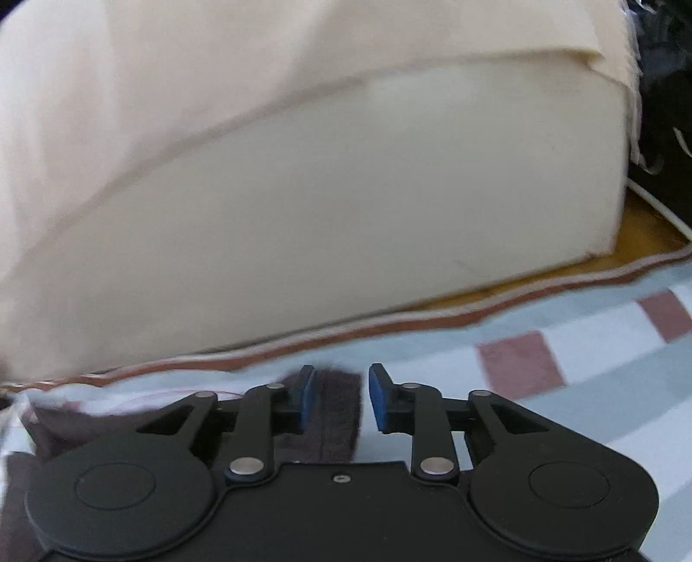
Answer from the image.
Are the camera and the rug at pixel (562, 368) less than 10 cm apart?
Answer:
no
Are the camera and the cream furniture at pixel (346, 195) less than 70 cm apart?
Answer:
yes
Are the camera and the spot at (240, 221) less than 60 cm apart?
Answer:
yes
Are the camera and the spot at (68, 368) less than 100 cm apart?
Answer:
yes
Are the camera and the spot at (219, 289) less than 80 cm apart?
Answer:
yes
Are the camera and the spot at (551, 87) less than 50 cm apart?
Answer:
yes
Determine the distance from the rug at pixel (562, 368) to the cream furniture at pixel (346, 195). Give it in centimeters. Roughly is fine. Digits only.
Answer:
24
Tell me the distance between the camera and the spot at (534, 172). Give it in centimeters. Roughly is fine. Digits only.
Answer:
25
